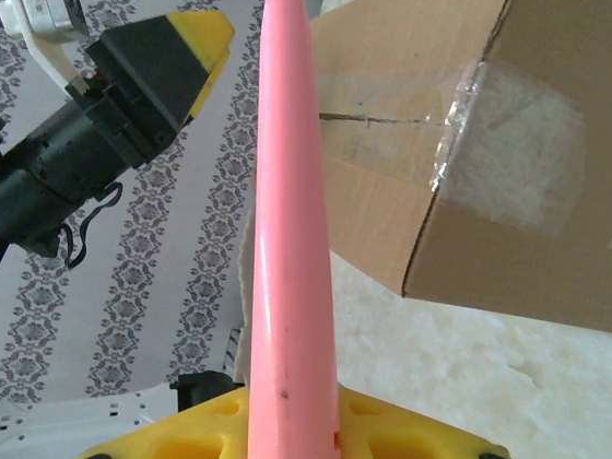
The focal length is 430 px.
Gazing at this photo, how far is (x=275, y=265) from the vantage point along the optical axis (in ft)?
0.216

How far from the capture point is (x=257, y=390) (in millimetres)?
62

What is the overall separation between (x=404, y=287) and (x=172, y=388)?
0.397 m

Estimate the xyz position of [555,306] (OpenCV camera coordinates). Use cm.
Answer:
(11.3, 3.5, 19.6)

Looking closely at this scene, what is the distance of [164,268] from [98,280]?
11.2 cm

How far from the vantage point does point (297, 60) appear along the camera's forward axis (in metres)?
0.082

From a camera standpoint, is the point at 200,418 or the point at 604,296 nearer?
the point at 200,418

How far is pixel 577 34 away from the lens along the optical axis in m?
0.157

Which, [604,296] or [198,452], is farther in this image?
[604,296]

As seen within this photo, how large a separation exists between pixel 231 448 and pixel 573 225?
0.177m

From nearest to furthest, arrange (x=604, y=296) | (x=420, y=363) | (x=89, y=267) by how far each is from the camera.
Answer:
1. (x=604, y=296)
2. (x=420, y=363)
3. (x=89, y=267)

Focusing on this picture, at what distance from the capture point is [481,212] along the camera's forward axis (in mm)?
164

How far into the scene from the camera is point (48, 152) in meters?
0.268

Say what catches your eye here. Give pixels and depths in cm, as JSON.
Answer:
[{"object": "knife", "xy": [286, 254], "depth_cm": 6.6}]

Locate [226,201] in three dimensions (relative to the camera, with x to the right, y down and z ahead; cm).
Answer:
(-15.2, -5.3, 82.2)

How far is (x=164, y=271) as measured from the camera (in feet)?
2.542

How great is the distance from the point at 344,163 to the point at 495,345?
0.186 m

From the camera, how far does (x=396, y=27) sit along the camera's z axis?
210 mm
